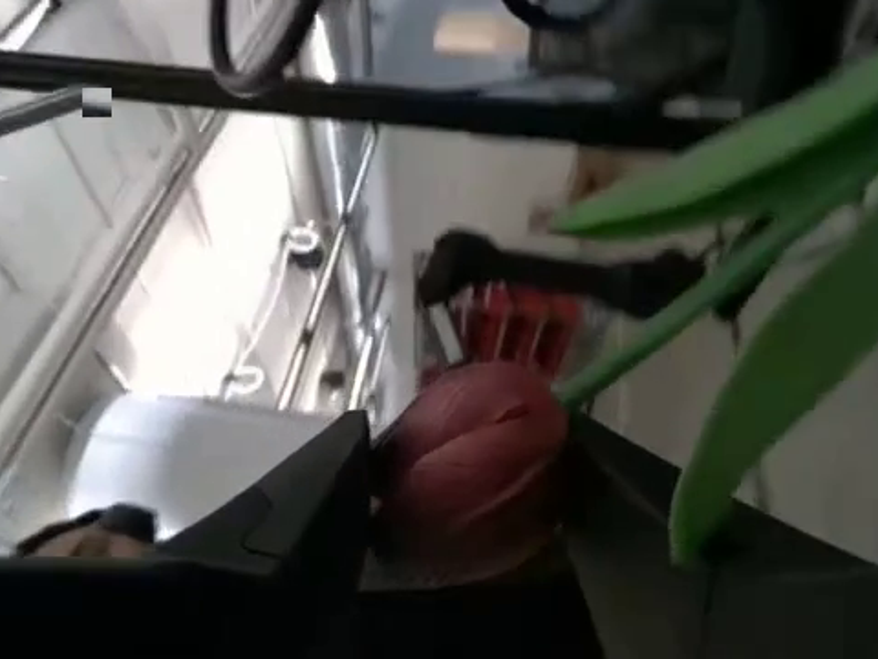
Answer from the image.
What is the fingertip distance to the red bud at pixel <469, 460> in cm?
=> 1.7 cm
